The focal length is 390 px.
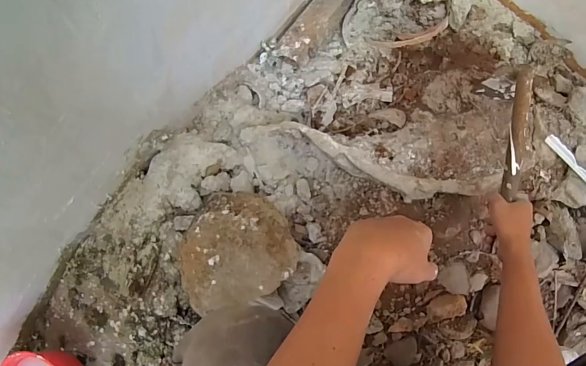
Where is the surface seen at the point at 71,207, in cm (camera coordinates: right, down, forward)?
(-32.1, 2.5, 48.3)

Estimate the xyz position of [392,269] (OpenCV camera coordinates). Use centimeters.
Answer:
(7.9, 7.0, 29.8)

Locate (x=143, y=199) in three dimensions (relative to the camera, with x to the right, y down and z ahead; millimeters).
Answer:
(-250, 21, 604)

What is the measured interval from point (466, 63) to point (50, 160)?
28.35 inches

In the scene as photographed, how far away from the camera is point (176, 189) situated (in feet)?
2.003

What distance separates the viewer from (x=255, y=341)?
0.305m

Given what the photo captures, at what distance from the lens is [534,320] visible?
35.0 cm

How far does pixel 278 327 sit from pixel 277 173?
0.335m

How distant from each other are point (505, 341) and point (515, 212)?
20.2 centimetres

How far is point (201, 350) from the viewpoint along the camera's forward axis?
309 millimetres

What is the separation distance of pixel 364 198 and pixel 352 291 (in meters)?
0.355

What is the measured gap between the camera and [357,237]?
0.309 metres

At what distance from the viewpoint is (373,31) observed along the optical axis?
76.4 centimetres

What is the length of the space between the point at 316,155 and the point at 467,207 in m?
0.274

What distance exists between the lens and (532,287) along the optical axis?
1.257 feet

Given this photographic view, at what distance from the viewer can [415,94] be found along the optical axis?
713 mm

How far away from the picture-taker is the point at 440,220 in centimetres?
61.3

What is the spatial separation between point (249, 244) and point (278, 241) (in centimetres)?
4.3
